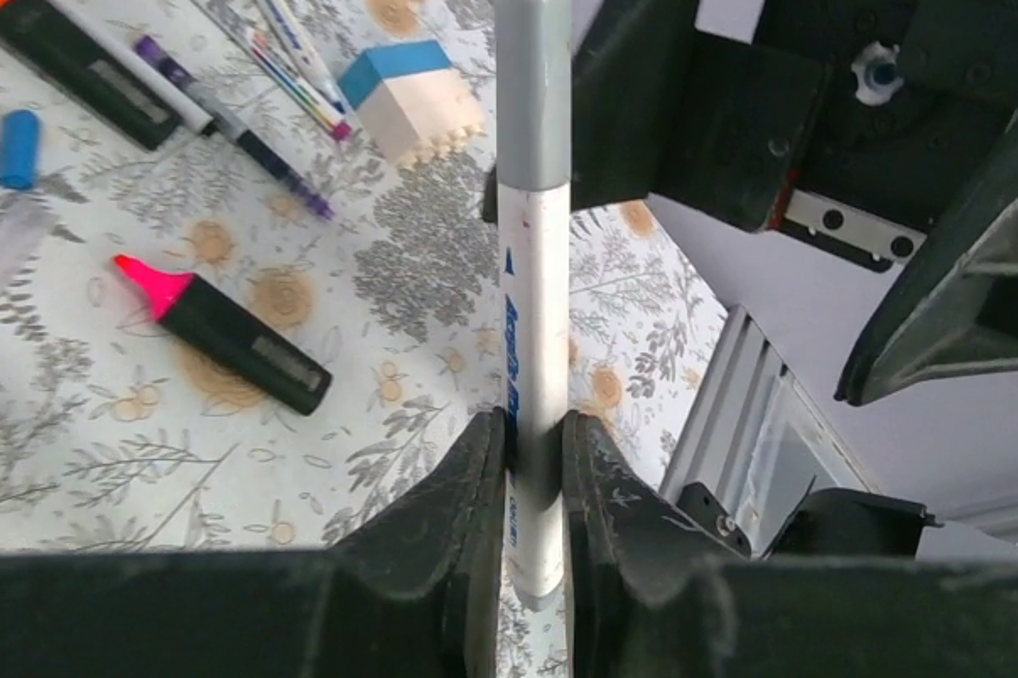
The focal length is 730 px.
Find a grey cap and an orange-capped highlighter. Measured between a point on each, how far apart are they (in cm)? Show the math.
Grey cap: pixel (530, 12), depth ≈ 10.9 cm
Orange-capped highlighter: pixel (24, 19), depth ≈ 28.8 cm
Offset in the image plane ≈ 22.3 cm
Depth offset = 28.8 − 10.9 = 17.9 cm
Straight-line distance = √(offset in the image plane² + depth offset²) = √(22.3² + 17.9²) = 28.6 cm
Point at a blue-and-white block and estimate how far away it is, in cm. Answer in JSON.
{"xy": [407, 91], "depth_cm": 40.7}
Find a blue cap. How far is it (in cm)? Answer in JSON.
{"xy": [19, 122], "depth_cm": 27.8}
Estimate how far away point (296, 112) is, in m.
0.39
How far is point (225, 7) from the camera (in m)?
0.37
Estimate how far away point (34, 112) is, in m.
0.29
